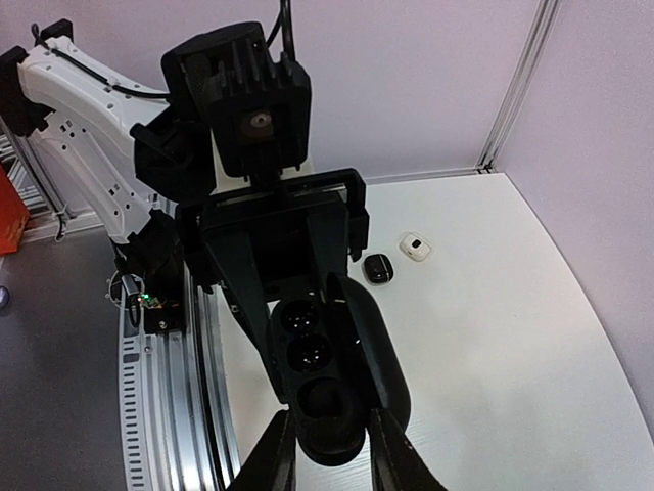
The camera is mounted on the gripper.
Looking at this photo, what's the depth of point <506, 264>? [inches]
Somewhere near 24.4 inches.
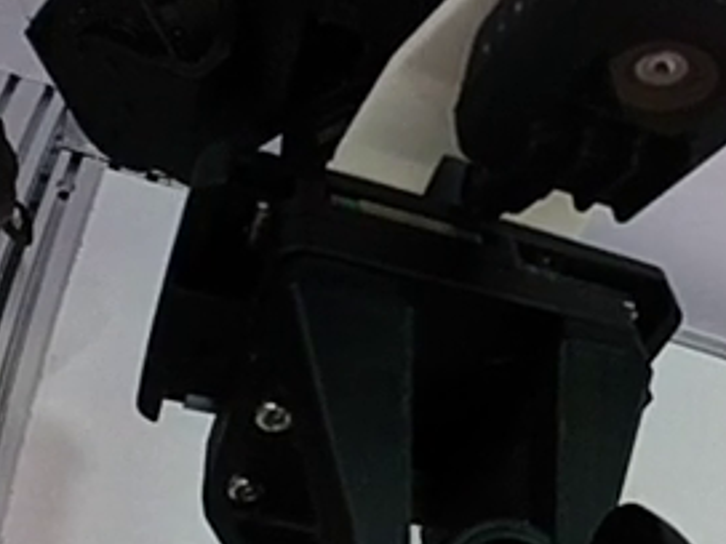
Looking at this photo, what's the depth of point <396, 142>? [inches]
Somewhere near 6.6 inches.
